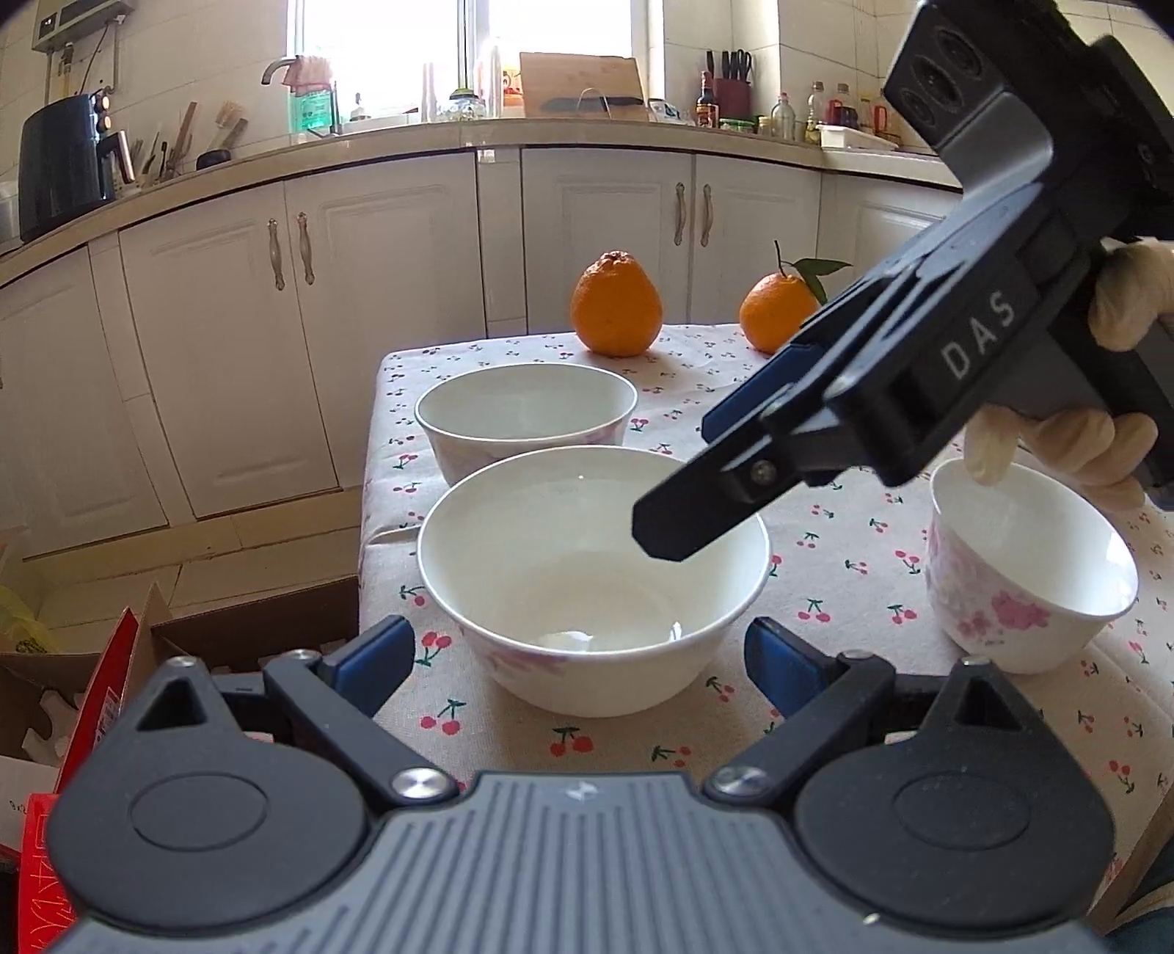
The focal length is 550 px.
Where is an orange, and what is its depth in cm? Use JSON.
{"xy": [617, 312], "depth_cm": 45.2}
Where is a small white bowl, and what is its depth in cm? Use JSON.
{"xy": [486, 415], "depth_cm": 29.7}
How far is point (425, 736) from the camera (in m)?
0.165
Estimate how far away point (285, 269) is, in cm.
87.9
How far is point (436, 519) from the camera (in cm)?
18.1
